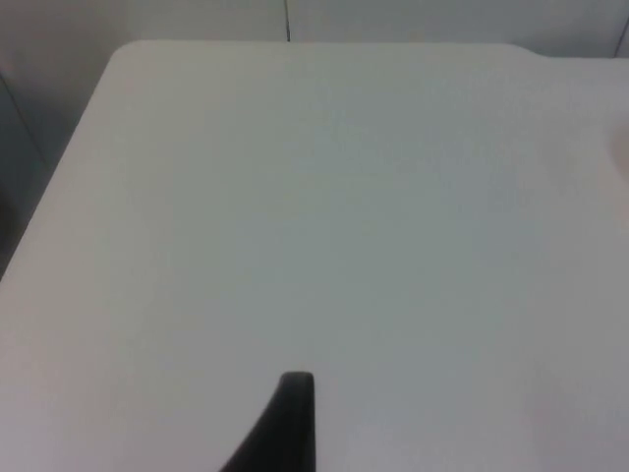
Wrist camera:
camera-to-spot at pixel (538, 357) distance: 0.463 metres
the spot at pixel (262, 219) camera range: 0.558 metres
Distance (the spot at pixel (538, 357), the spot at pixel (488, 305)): 0.055 metres
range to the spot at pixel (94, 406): 0.443 metres
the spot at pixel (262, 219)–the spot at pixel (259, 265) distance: 0.054 metres
